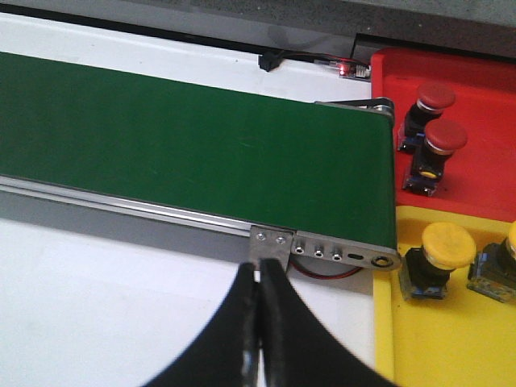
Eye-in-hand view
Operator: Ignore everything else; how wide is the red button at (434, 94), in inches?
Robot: Looks like 1.4 in.
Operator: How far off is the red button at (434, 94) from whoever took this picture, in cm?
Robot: About 39.9 cm from the camera.
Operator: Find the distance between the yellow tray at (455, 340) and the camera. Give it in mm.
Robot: About 323 mm from the camera.
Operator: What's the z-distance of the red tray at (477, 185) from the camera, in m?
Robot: The camera is 0.430 m from the red tray at (477, 185).
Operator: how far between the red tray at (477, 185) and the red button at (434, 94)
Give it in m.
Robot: 0.114 m
